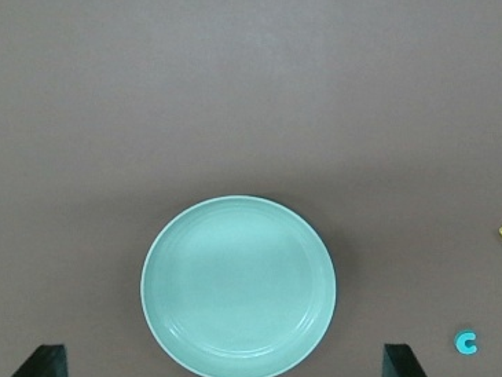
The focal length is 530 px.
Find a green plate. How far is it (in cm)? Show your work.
Pixel: (238, 275)
Endpoints: (140, 288), (334, 288)
Size in the image = 334 − 140 = 194 px
Actual size ≈ 19.7 cm
Depth = focal length × actual size / size in the image = 530 × 19.7 / 194 = 53.8 cm
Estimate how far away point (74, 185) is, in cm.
55.4
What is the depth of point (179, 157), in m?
0.551
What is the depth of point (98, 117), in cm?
54.6
